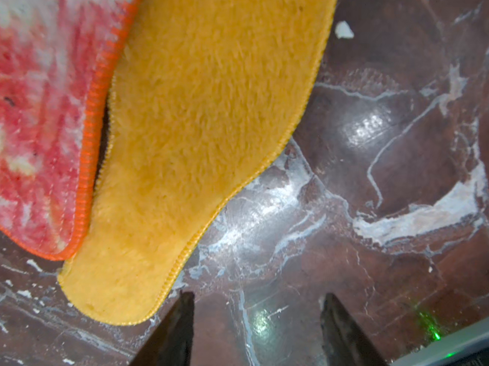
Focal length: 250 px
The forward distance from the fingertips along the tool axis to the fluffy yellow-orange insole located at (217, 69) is 0.041 metres.
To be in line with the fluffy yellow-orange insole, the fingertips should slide 0.016 metres to the left.
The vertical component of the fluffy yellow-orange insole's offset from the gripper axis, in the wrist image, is 0.074 metres up.
